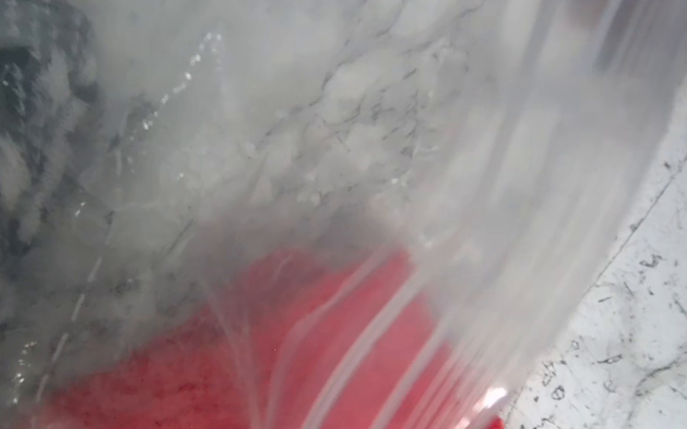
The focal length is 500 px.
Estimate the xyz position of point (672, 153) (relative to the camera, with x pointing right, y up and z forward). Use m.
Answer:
(0.115, 0.019, 0.208)

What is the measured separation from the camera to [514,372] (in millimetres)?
196

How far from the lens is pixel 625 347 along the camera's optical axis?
0.658 ft

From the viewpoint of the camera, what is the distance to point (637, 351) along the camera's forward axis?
0.20 metres

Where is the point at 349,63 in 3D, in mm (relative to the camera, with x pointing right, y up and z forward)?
(0, 54, 202)

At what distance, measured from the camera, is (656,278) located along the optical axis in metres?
0.20

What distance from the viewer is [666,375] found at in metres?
0.20

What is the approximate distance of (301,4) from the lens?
0.660 feet

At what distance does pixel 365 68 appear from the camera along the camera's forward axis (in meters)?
0.20

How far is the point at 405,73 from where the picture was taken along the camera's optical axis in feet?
0.67

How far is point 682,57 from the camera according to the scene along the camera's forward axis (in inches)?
8.29
